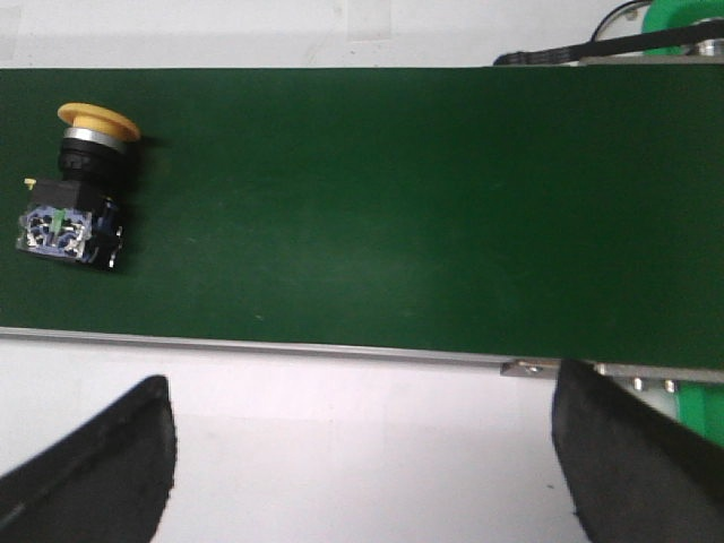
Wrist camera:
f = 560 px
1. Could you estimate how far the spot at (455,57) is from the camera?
37.9 cm.
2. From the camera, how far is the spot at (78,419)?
34.0 cm.
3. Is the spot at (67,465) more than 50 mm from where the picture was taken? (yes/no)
Yes.
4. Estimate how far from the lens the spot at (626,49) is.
30.2 cm.
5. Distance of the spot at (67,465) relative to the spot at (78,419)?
29.8 cm.
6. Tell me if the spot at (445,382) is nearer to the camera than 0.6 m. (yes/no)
Yes.
